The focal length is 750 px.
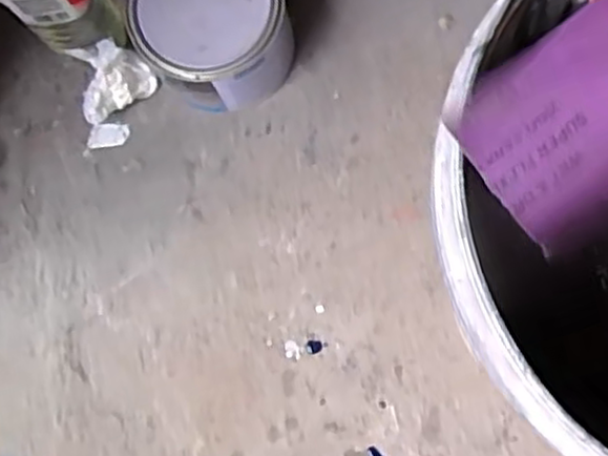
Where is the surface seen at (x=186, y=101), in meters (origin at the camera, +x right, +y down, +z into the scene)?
(-0.111, -0.122, 0.736)

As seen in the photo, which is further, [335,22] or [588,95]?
[335,22]

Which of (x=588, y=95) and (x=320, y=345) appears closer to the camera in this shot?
(x=588, y=95)

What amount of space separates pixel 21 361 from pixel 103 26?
32.3cm

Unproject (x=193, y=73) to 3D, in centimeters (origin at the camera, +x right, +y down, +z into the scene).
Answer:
(-9.3, -13.3, 65.4)

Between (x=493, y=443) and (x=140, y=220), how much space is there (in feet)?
1.239

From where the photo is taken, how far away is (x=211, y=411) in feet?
2.259

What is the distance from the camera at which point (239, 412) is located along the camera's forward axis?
68.6 cm

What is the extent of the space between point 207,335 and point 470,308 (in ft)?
1.342

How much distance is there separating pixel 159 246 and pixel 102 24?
0.228 meters

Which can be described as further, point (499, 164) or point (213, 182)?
point (213, 182)

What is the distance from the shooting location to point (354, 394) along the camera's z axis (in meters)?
0.677

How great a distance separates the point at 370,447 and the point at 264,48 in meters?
0.360

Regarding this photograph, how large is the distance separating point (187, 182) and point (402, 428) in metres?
0.300

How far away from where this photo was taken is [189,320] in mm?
705

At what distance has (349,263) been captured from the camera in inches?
27.44

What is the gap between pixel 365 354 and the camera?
2.232ft

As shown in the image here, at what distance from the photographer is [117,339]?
27.95 inches

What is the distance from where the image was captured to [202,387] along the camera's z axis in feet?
2.275

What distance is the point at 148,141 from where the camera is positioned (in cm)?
73.6

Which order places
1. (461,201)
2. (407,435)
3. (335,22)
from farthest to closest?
(335,22), (407,435), (461,201)

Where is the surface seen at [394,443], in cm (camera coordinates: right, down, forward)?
(8.0, 18.9, 66.3)

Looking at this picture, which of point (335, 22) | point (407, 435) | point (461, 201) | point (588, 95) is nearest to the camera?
point (588, 95)
